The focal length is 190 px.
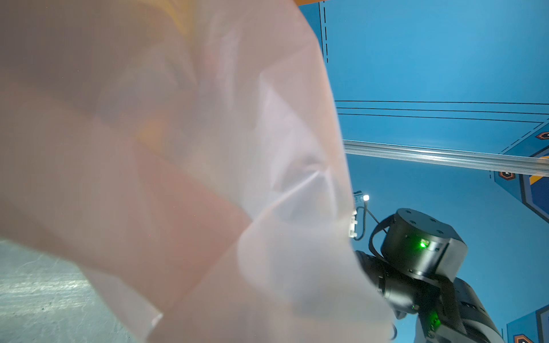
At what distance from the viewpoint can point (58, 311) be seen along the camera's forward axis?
209 millimetres

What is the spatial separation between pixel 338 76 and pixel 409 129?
342 millimetres

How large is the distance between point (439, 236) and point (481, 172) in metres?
0.776

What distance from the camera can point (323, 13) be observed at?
466 mm

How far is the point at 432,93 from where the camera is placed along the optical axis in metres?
0.562

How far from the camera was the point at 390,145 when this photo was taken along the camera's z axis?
2.684ft

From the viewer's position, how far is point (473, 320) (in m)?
0.201

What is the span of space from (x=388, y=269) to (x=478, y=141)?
733 mm

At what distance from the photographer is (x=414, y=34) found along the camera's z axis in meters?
0.449

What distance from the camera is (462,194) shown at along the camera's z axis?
701 mm

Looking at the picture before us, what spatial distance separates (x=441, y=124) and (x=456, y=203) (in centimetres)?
28.0

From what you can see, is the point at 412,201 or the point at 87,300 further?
the point at 412,201

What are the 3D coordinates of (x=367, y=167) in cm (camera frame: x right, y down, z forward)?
(43.6, -0.7, 85.1)

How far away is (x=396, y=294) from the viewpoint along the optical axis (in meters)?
0.231

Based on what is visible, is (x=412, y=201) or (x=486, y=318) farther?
(x=412, y=201)

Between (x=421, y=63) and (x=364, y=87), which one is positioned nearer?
(x=421, y=63)

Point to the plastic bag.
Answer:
(178, 178)

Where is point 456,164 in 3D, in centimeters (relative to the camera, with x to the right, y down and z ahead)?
(72.7, -1.6, 74.0)
